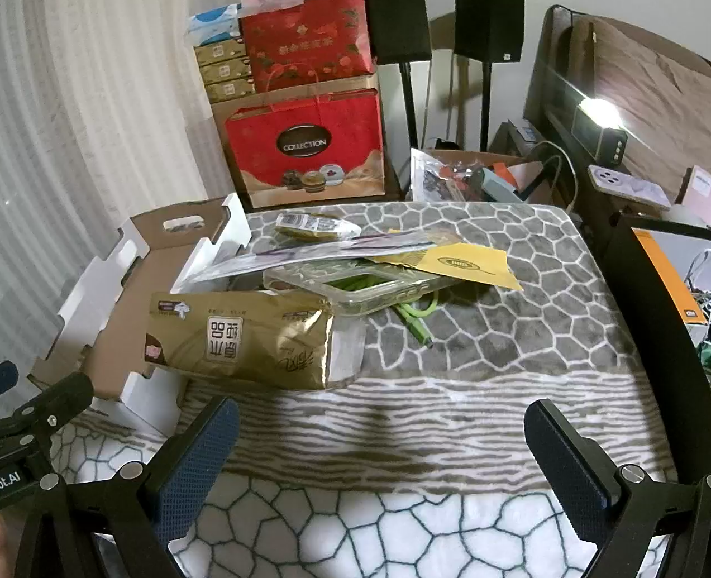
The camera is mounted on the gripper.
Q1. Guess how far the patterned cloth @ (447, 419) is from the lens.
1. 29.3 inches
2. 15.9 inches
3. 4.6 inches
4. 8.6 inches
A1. 4.

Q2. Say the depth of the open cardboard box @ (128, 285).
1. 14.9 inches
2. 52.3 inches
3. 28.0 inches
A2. 1.

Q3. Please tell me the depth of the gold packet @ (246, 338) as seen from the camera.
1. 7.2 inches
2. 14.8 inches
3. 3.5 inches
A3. 1.

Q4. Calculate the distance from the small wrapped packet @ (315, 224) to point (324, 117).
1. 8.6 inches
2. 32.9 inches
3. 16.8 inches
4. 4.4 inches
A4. 3.

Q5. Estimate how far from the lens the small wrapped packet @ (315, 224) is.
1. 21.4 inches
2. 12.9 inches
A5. 2.

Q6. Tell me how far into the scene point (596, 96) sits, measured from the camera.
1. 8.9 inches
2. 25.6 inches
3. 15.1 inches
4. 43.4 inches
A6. 2.

